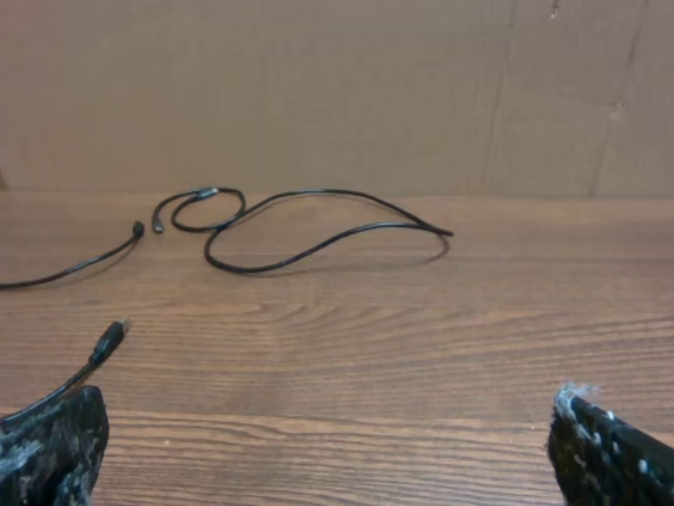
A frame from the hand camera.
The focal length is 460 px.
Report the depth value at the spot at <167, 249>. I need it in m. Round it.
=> ~0.49 m
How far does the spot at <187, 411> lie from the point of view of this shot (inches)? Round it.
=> ~12 in
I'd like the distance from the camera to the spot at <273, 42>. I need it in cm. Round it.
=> ~54 cm
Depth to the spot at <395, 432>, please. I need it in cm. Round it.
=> ~29 cm
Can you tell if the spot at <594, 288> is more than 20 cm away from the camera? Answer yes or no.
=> yes
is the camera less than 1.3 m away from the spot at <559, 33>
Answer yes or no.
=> yes
